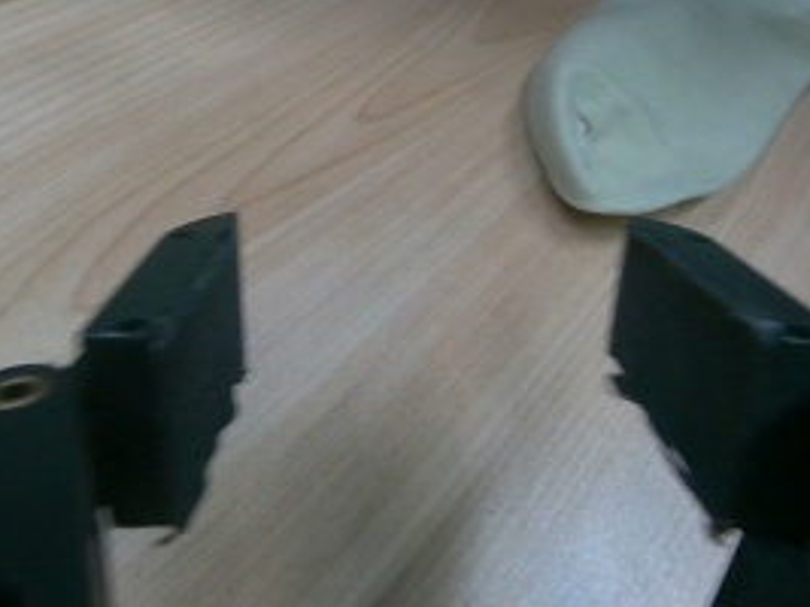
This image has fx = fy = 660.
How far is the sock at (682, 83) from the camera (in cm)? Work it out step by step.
Real span ≈ 6.9 cm
Opposite edges: (593, 14), (763, 146)
Apparent span = sqrt((763 - 593)^2 + (146 - 14)^2) = 215 px
Distance from the camera = focal length * real span / apparent span = 660 * 6.9 / 215 = 21.2 cm
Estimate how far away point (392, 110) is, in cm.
18.6
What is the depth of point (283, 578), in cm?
10.9
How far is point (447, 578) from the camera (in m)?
0.113
